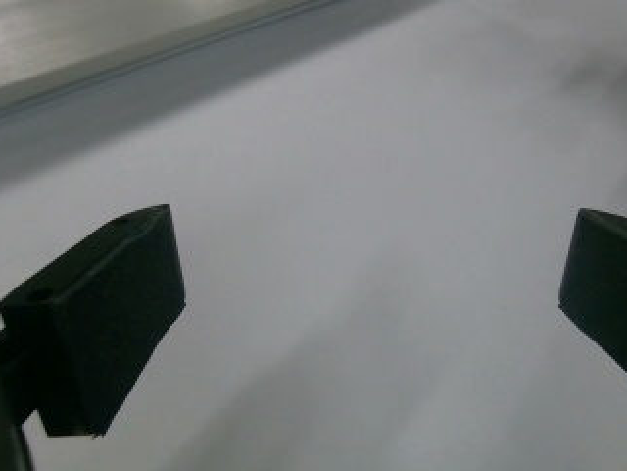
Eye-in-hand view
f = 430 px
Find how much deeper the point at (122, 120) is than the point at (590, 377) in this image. 6.3 centimetres
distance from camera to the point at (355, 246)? 18.6 centimetres
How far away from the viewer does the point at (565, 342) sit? 16.5 centimetres
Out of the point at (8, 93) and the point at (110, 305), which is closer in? The point at (110, 305)
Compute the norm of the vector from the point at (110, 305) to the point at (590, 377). 16.9 centimetres
